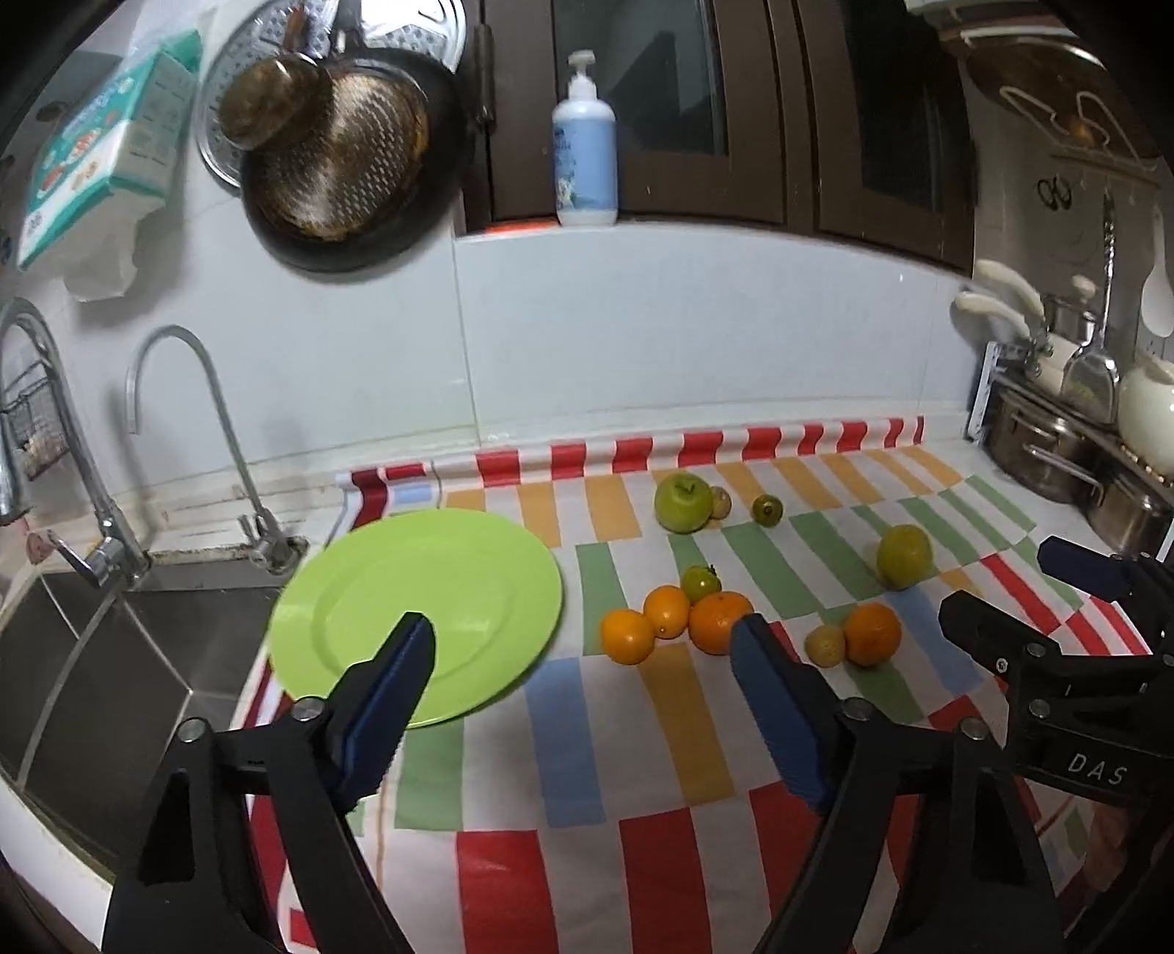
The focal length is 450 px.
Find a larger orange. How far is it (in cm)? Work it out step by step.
Position in the image: (625, 634)
Endpoints: (627, 608), (627, 664)
Size in the image = 664 - 608 = 56 px
True size ~ 3.4 cm
Distance from the camera = focal length * true size / size in the image = 450 * 3.4 / 56 = 27.3 cm
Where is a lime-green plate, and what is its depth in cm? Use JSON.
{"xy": [486, 584], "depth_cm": 32.2}
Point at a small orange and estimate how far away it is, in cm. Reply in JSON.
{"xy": [715, 614], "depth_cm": 25.6}
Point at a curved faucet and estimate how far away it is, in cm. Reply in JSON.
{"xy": [271, 548], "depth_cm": 35.7}
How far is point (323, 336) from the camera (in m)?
0.37
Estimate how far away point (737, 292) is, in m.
0.40
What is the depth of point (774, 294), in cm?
40.6
